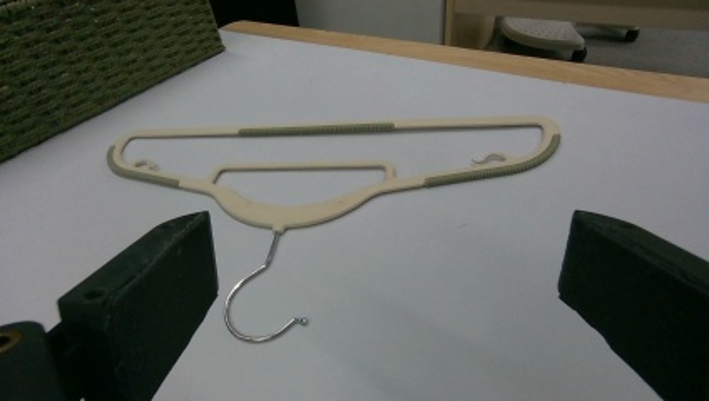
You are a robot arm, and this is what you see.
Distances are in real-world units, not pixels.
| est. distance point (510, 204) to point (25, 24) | 47 centimeters. |
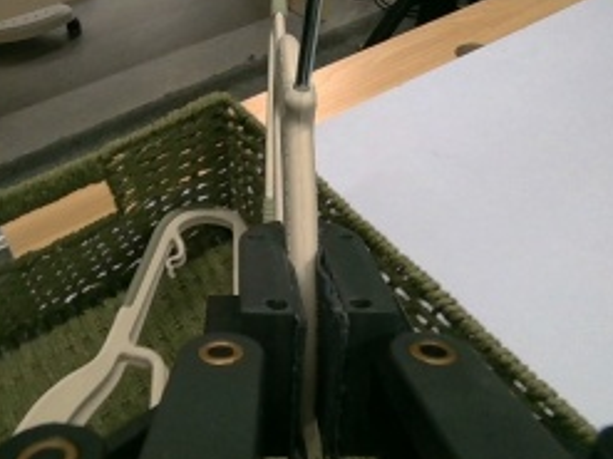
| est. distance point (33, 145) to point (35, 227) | 112 centimeters. |
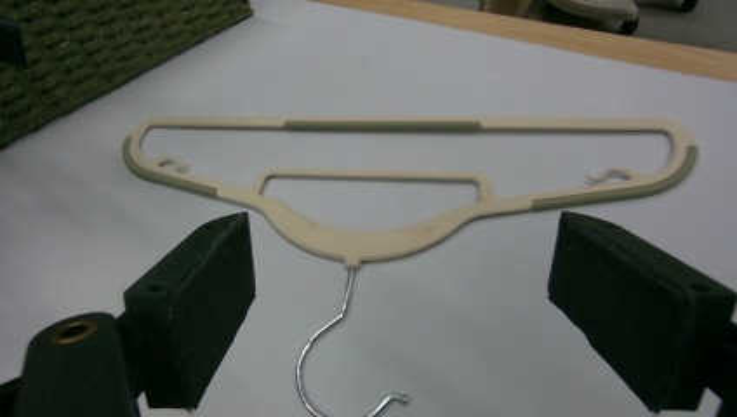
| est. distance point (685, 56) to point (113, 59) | 53 centimeters. |
